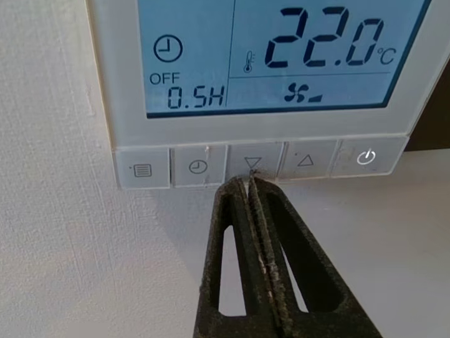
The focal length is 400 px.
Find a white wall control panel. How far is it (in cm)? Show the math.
Location: (113, 77)
Endpoints: (101, 86), (434, 86)
Span in pixels = 434 - 101 = 333 px
True span ≈ 8.1 cm
Distance from the camera = focal length · true span / span in pixels = 400 · 8.1 / 333 = 9.7 cm
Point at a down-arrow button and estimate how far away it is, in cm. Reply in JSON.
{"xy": [253, 161], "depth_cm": 11.1}
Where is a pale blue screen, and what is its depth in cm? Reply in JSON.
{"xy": [275, 47], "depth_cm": 8.7}
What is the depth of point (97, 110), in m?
0.116
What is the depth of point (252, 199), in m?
0.112
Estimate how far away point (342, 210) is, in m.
0.159
